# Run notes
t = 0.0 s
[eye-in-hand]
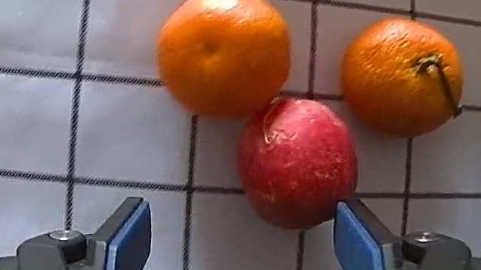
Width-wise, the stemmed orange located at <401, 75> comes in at 4 cm.
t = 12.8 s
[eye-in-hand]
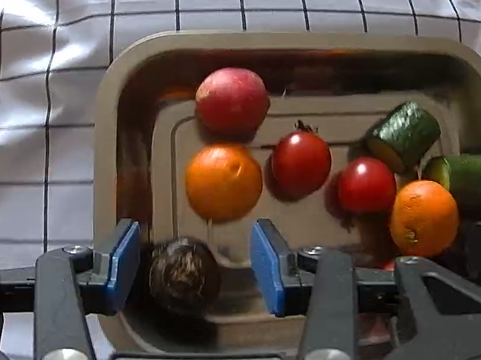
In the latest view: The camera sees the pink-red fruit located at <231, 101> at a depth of 24 cm.
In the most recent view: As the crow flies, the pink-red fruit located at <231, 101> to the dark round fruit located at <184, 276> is 9 cm.
